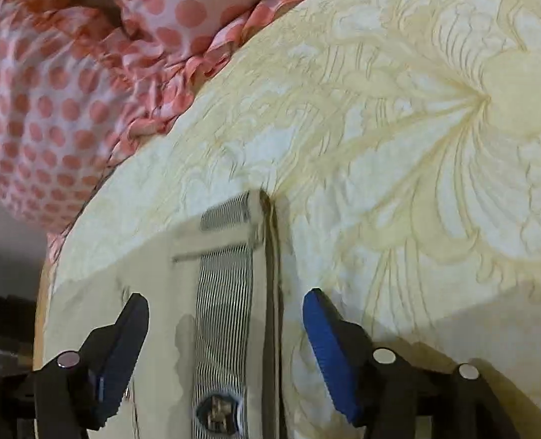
Input: Estimate the camera's range to the spot at (351, 8). Tell me briefly.
Output: The range from the camera to the spot at (351, 8) is 16.0 centimeters.
Input: Estimate the camera's range to the spot at (443, 252). Tell me briefly.
Output: The range from the camera to the spot at (443, 252) is 9.5 centimeters.
Input: Estimate the camera's range to the spot at (109, 160). Tell me briefly.
Output: The range from the camera to the spot at (109, 160) is 35.0 centimeters.
Input: Estimate the camera's range to the spot at (365, 340). Tell me briefly.
Output: The range from the camera to the spot at (365, 340) is 8.5 centimeters.
